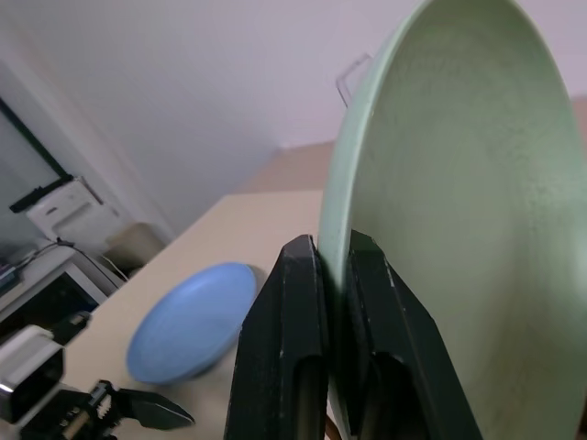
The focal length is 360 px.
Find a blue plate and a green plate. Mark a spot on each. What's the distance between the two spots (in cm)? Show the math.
Blue plate: at (193, 325), depth ≈ 47.1 cm
Green plate: at (457, 167), depth ≈ 14.9 cm
Difference across the image ≈ 25.1 cm
Depth difference = 47.1 - 14.9 = 32.2 cm
Total distance = √(difference across the image² + depth difference²) = √(25.1² + 32.2²) = 40.8 cm
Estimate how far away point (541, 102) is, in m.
0.17
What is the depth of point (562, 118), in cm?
16.9
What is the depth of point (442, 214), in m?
0.14
